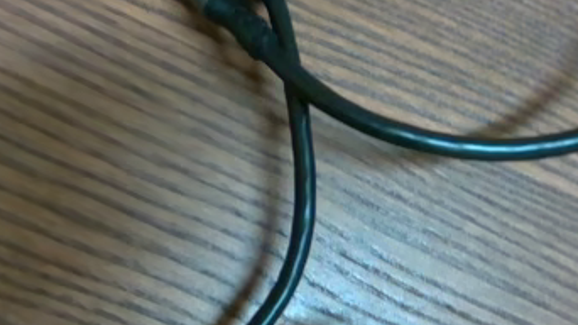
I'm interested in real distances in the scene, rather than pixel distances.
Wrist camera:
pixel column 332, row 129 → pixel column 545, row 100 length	0.061 metres
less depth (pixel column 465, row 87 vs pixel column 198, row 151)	pixel column 198, row 151
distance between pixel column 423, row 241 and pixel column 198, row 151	0.060 metres
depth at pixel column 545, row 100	0.158 metres
